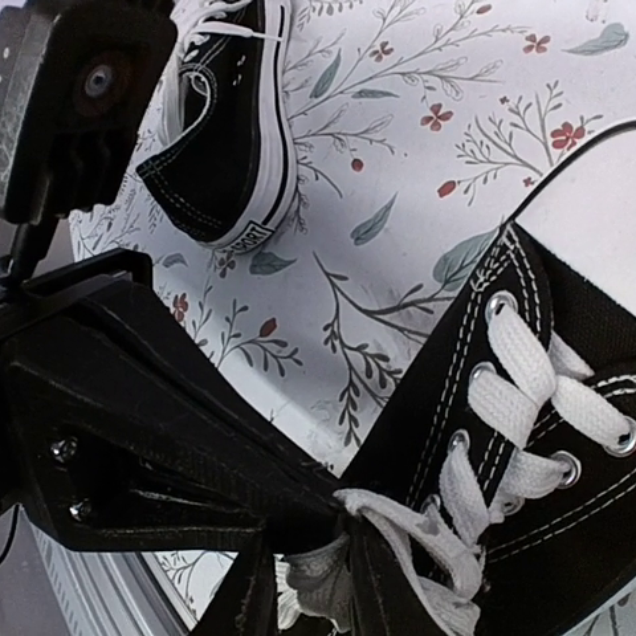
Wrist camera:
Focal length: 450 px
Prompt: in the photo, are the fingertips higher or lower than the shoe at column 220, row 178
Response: The fingertips are lower in the photo.

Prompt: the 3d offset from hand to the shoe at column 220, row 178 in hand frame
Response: You'd move 4.0 cm to the left, 6.0 cm up and 14.0 cm forward.

